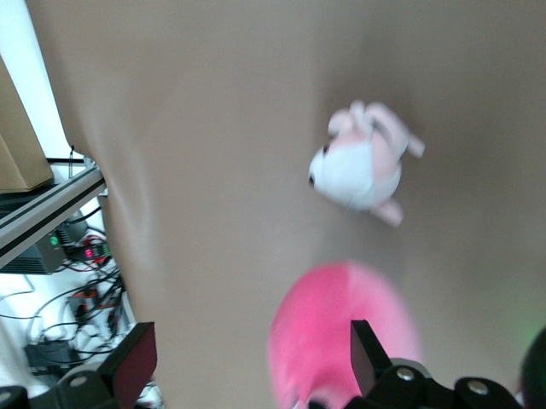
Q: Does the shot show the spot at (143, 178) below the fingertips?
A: no
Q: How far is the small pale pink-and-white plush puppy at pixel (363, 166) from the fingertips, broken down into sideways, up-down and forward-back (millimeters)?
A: right 118 mm / up 79 mm / forward 239 mm
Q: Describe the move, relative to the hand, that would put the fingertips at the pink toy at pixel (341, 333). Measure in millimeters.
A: right 71 mm / down 67 mm / forward 118 mm
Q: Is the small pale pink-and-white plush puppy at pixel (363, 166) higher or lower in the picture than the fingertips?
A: higher
